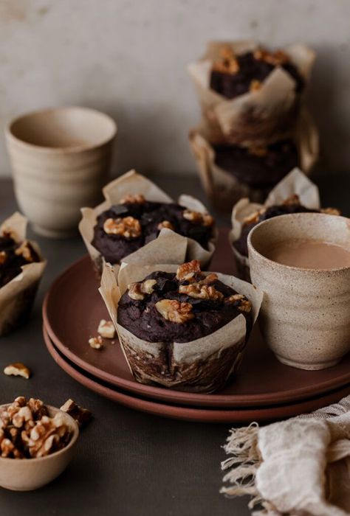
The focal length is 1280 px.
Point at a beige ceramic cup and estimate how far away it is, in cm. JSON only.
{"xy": [60, 164], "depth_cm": 95.6}
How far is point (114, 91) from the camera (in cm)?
108.0
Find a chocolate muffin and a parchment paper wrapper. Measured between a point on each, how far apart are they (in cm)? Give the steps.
Chocolate muffin: at (181, 306), depth ≈ 73.7 cm
Parchment paper wrapper: at (179, 356), depth ≈ 73.2 cm
Gap across the image ≈ 2.8 cm
Depth gap = 73.7 − 73.2 = 0.5 cm
Total distance = √(gap across the image² + depth gap²) = √(2.8² + 0.5²) = 2.8 cm
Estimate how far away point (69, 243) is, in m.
1.00
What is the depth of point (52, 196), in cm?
97.7
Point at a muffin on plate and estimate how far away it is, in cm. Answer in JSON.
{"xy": [181, 322], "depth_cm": 73.0}
